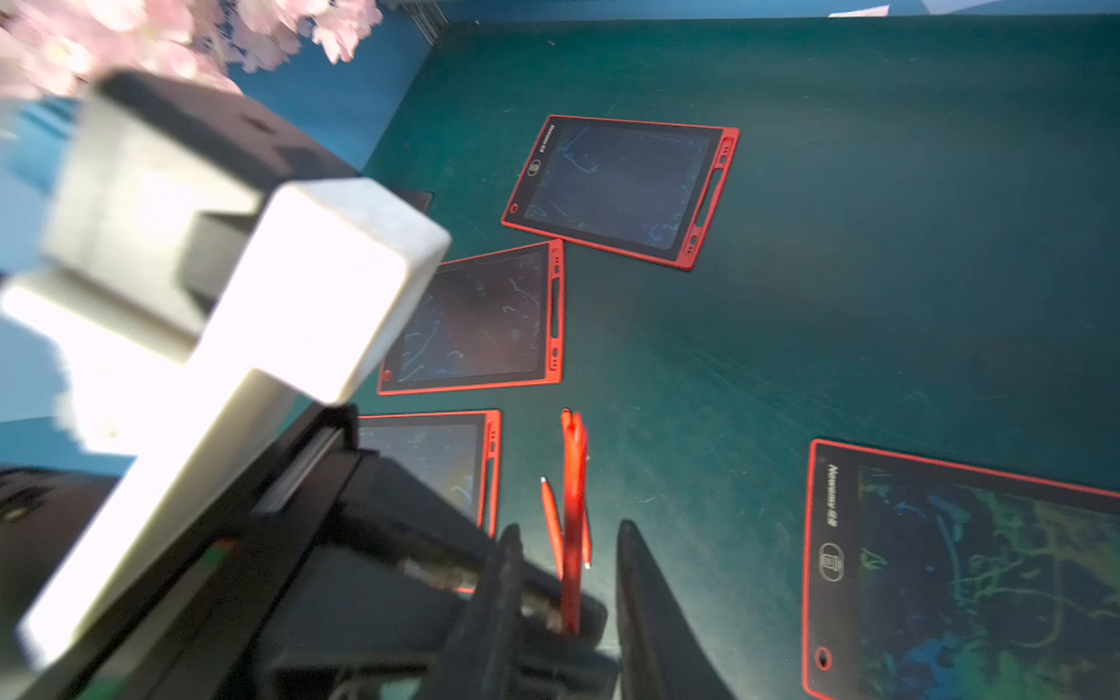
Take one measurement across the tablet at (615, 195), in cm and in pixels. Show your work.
Actual size ≈ 14.5 cm
Endpoints: (602, 249), (634, 121)
Size in the image = √((634 − 602)² + (249 − 121)²) = 132 px
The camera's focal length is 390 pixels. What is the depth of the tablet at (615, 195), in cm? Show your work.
Distance from the camera = focal length × actual size / size in the image = 390 × 14.5 / 132 = 42.8 cm
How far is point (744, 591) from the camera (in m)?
0.274
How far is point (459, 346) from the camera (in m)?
0.426
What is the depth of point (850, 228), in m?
0.321
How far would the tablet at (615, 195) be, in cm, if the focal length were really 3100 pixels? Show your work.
Distance from the camera = focal length × actual size / size in the image = 3100 × 14.5 / 132 = 340.5 cm
